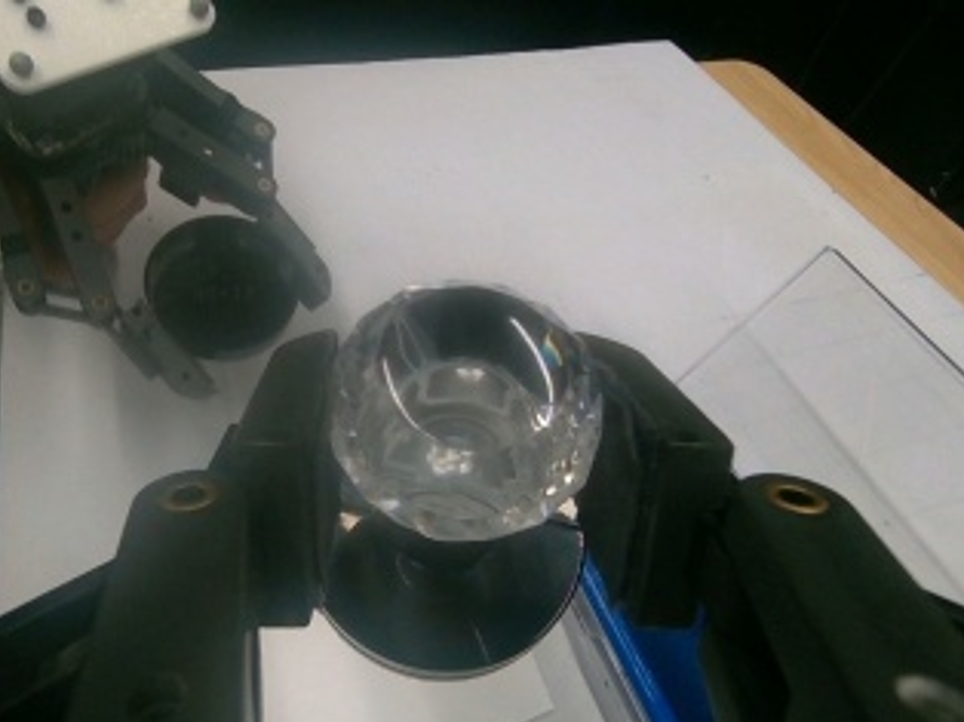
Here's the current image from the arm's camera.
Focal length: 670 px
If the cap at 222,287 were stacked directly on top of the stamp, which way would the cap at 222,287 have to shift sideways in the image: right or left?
right
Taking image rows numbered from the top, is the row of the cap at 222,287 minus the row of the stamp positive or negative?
negative
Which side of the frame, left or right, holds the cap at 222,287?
left
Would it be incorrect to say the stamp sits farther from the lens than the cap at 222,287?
yes
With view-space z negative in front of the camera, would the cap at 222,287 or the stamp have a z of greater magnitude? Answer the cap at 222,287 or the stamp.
the cap
